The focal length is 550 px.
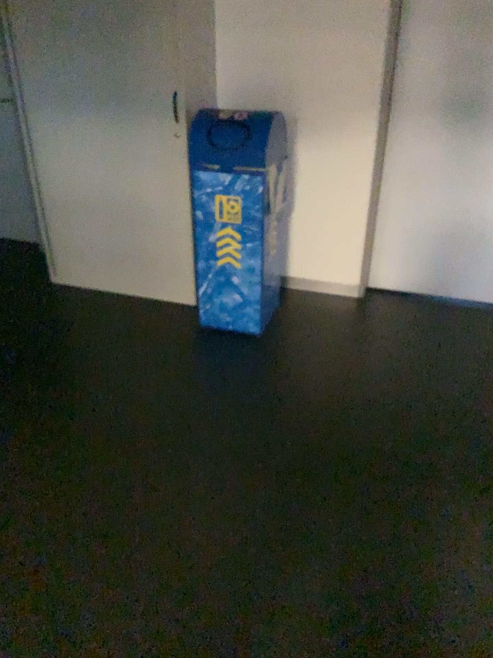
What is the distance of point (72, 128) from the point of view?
9.77 feet

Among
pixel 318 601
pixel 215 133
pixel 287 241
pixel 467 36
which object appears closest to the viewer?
pixel 318 601

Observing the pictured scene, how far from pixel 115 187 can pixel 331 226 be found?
4.08ft

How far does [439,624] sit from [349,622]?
25cm

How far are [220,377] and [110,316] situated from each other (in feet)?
2.88

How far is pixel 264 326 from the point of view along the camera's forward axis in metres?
2.98

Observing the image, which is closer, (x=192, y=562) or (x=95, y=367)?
(x=192, y=562)

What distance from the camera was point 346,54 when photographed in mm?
2773

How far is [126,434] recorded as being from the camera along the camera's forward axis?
2.23m

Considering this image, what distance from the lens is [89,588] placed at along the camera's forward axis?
1616 mm

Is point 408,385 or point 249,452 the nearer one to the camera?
point 249,452

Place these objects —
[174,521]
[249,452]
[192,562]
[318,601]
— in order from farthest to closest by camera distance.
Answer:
[249,452], [174,521], [192,562], [318,601]

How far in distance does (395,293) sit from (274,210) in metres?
0.96

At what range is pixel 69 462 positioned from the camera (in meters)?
2.08

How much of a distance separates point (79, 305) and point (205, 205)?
41.2 inches

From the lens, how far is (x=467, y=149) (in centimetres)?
292

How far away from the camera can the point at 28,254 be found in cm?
399

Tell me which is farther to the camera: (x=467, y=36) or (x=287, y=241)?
(x=287, y=241)

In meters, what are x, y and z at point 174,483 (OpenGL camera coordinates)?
(-0.25, -0.58, -1.99)

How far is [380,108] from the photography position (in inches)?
113

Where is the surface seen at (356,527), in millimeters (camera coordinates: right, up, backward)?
(368, -677, -1827)

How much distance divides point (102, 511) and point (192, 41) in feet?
6.96

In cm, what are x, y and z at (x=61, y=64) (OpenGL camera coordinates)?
(-94, 131, -282)
